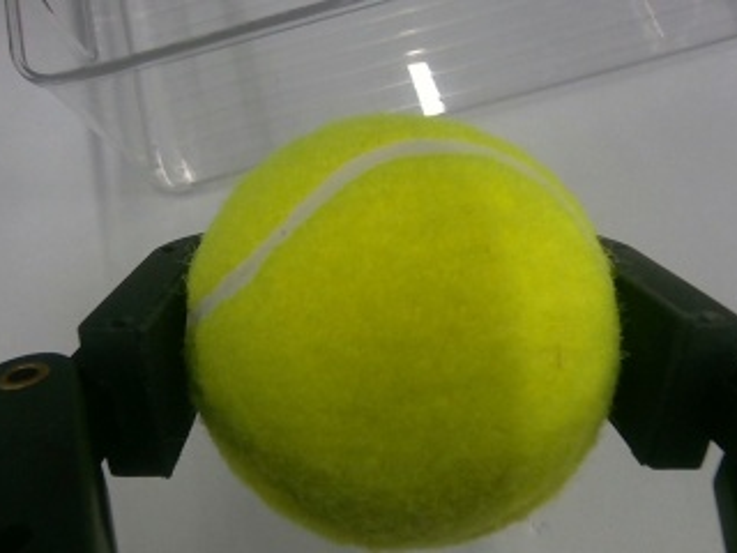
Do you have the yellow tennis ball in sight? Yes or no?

yes

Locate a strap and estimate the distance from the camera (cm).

strap not found

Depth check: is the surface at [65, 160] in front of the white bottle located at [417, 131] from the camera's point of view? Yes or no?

white bottle not found

